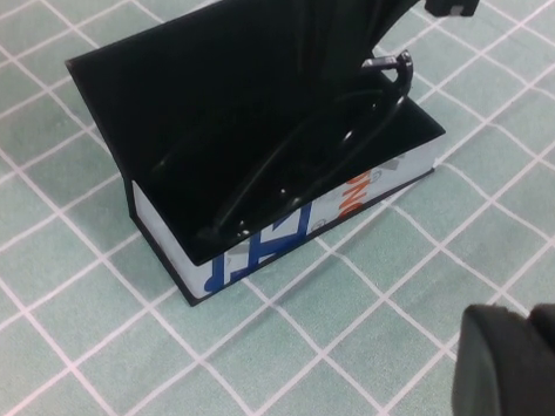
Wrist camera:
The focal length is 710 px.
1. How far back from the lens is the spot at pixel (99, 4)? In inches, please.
The spot at pixel (99, 4) sits about 19.3 in away.
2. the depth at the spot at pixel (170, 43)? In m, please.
About 0.352 m.
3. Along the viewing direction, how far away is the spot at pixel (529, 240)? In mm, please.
Maybe 401 mm.
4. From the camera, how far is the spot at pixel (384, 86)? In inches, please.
Depth: 16.0 in.
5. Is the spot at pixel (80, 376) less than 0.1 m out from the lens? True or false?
False.
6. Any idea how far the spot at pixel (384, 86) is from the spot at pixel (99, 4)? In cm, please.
I get 21.4 cm.
